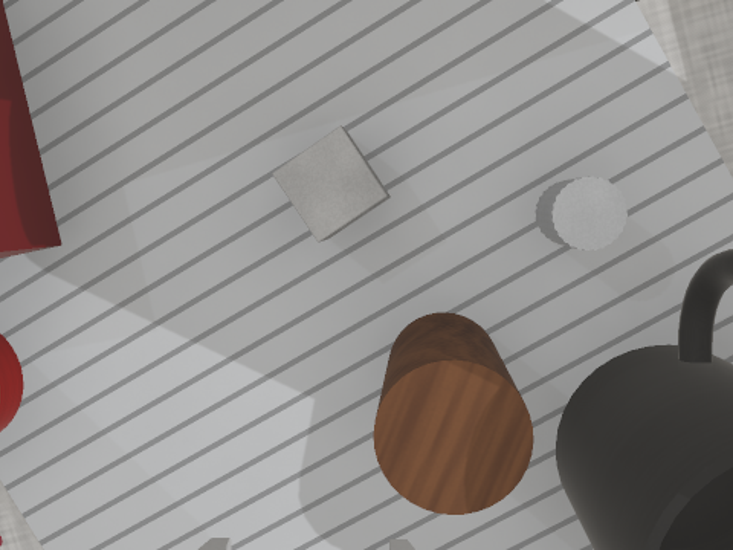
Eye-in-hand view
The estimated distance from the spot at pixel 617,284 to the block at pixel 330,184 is 11 cm.
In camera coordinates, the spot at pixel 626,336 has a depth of 24 cm.
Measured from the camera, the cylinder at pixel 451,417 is 17 cm away.
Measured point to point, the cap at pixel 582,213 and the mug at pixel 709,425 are 7 cm apart.
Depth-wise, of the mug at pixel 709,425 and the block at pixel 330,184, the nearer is the mug.
